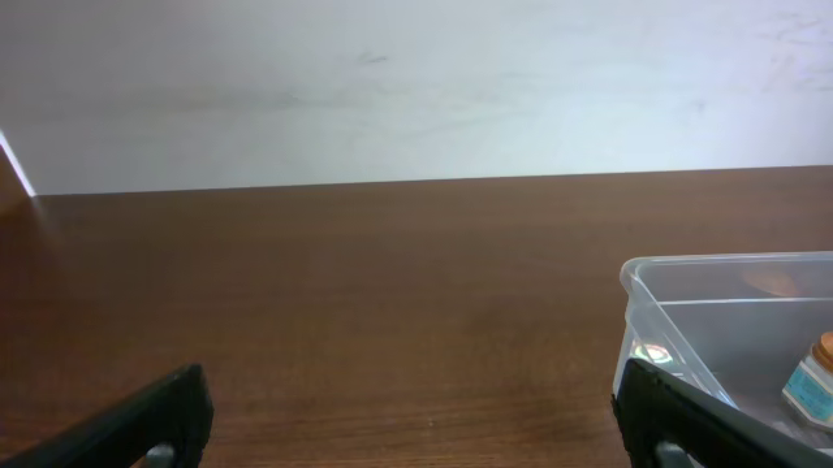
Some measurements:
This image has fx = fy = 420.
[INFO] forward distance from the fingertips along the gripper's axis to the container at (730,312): 5.7 inches.
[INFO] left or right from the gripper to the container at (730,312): Right.
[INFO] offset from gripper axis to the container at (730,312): Right 7.7 inches; down 3.4 inches.
